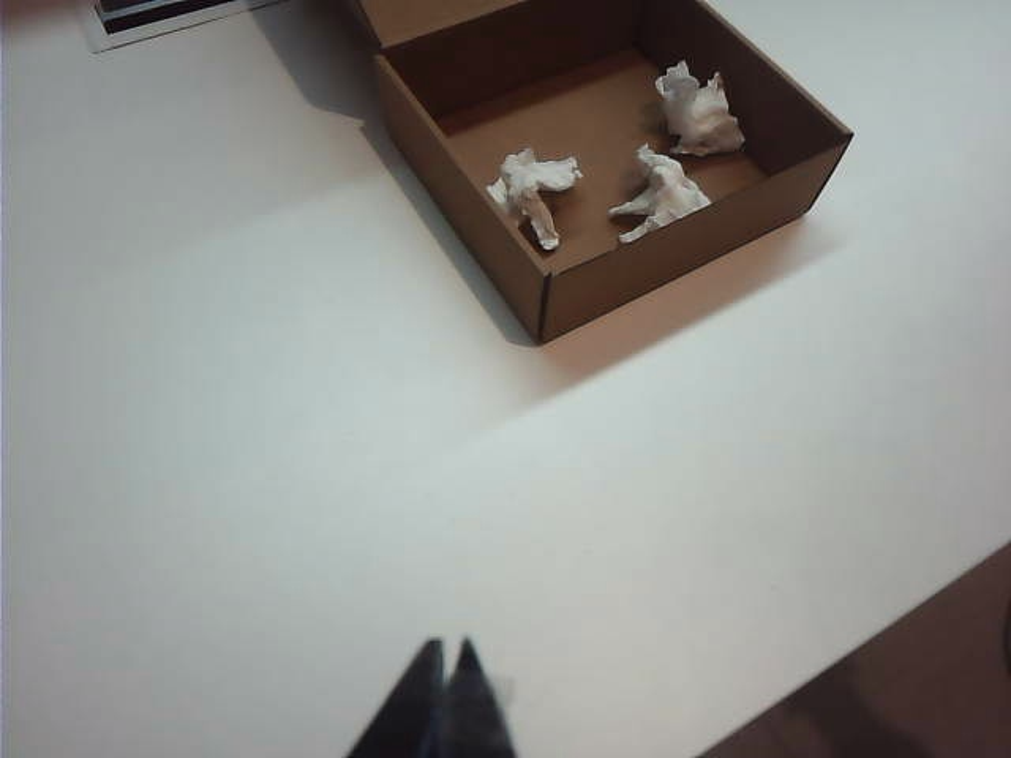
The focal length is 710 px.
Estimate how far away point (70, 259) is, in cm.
40.5
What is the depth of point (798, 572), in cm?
34.3
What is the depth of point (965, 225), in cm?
45.8
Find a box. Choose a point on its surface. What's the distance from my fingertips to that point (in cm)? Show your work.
Where the fingertips would meet: at (448, 668), depth ~ 9.5 cm
Box: at (485, 79), depth ~ 47.1 cm
Forward = object depth - fingertip depth = 47.1 - 9.5 = 37.6 cm
Right of the fingertips ~ -1.2 cm
Down from the fingertips ~ -23.5 cm
Distance = sqrt(forward**2 + right**2 + down**2) = sqrt(37.6**2 + (-1.2)**2 + (-23.5)**2) = 44.4 cm
